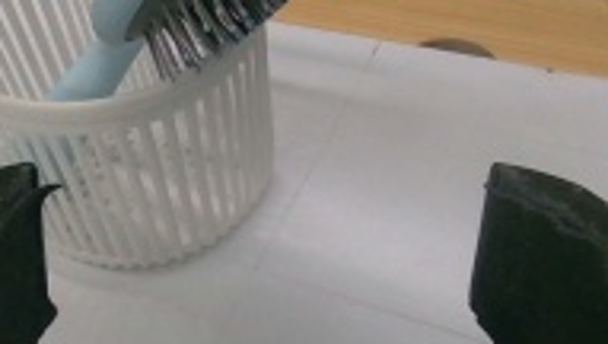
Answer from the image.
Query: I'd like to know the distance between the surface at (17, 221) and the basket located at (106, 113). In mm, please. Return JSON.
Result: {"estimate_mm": 116}
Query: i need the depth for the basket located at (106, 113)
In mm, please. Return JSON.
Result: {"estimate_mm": 196}
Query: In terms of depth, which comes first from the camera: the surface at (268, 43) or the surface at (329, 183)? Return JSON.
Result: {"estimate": "surface at (329, 183)"}
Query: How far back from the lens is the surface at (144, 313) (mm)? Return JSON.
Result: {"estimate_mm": 252}
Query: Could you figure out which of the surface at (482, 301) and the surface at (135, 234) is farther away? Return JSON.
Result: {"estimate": "surface at (135, 234)"}
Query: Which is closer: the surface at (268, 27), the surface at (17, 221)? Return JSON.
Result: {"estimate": "surface at (17, 221)"}
